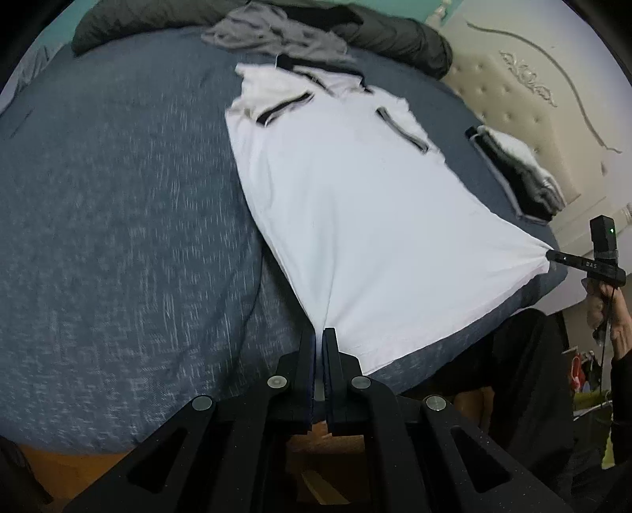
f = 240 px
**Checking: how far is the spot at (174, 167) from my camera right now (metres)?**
About 0.251m from the camera.

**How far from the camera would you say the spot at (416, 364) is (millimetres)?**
It's roughly 247mm from the lens.

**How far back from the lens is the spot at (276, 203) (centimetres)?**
I'd say 26.9cm.

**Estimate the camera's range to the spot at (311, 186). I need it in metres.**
I'd say 0.296m.

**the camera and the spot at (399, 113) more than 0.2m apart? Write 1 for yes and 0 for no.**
1

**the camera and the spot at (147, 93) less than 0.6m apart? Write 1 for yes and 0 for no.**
1

